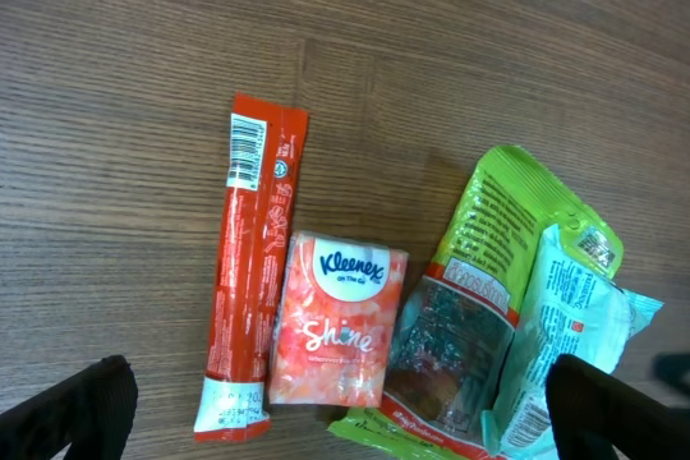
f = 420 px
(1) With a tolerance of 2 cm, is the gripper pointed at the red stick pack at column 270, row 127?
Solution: No.
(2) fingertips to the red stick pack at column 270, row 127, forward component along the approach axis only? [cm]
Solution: Roughly 11.9 cm.
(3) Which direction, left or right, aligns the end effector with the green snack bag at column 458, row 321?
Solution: Right.
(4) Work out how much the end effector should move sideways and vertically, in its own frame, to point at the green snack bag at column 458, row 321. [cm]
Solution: Right by 5.8 cm, then down by 5.9 cm.
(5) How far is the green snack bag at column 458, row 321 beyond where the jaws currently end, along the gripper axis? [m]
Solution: Roughly 0.095 m.
